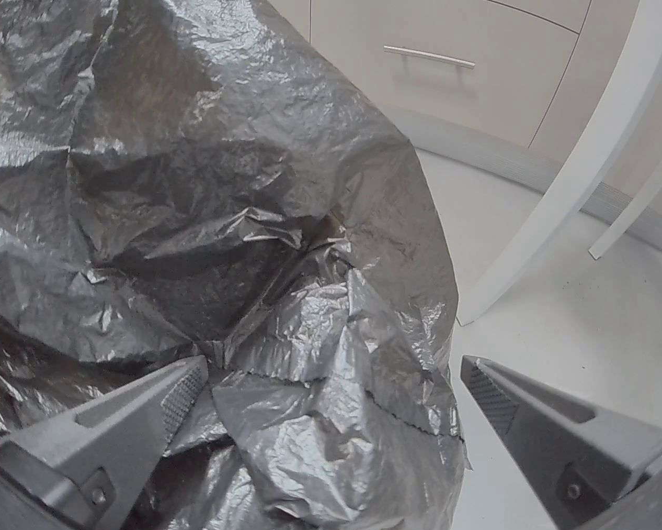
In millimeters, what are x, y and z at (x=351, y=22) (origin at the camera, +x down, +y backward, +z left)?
(-413, -356, -37)

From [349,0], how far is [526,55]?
308mm

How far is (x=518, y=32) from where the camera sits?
26.8 centimetres

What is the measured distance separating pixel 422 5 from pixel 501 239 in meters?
0.41

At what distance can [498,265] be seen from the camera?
0.840ft

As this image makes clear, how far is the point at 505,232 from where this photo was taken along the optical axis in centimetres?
44.1

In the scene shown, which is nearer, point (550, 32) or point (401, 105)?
point (550, 32)

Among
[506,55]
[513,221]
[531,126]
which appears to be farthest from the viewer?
[513,221]

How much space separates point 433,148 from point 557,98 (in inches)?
11.04

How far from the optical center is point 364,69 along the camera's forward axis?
42.0cm

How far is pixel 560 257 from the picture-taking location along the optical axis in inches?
16.27

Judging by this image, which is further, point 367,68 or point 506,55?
point 367,68

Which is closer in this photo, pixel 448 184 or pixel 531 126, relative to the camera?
pixel 531 126

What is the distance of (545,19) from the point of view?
0.763ft

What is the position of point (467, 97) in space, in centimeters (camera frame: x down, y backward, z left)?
(-28.5, -38.8, -24.3)

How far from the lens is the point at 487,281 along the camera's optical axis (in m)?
0.28

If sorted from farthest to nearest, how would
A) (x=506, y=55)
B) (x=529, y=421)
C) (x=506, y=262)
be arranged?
1. (x=506, y=55)
2. (x=506, y=262)
3. (x=529, y=421)

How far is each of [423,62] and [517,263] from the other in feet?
1.21

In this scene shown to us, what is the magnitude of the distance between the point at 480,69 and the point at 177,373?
1.744 feet

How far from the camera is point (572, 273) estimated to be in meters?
0.40

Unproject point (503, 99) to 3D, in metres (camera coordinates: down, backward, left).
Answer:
(-0.273, -0.364, -0.301)

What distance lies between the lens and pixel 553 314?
35.2 centimetres

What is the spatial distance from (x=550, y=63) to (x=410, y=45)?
23.8cm
